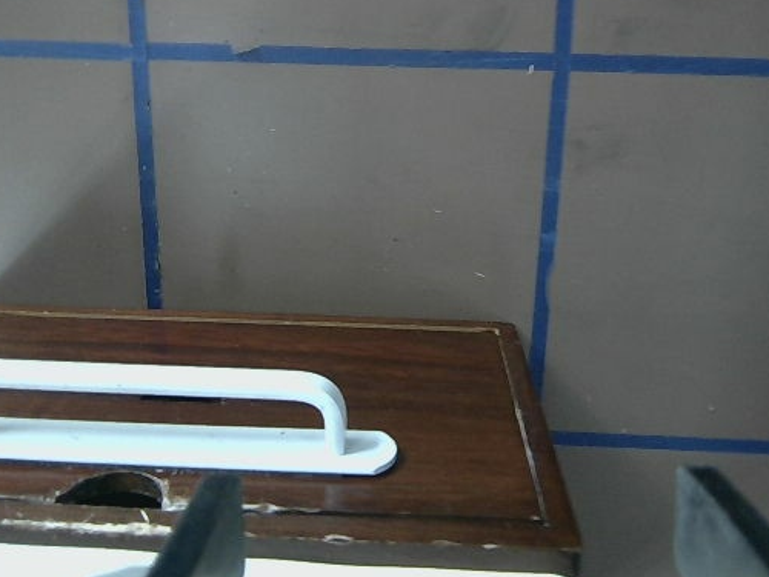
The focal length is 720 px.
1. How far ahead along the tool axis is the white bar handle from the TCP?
About 12.0 centimetres along the axis.
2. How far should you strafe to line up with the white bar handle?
Estimate: 10.4 centimetres to the left.
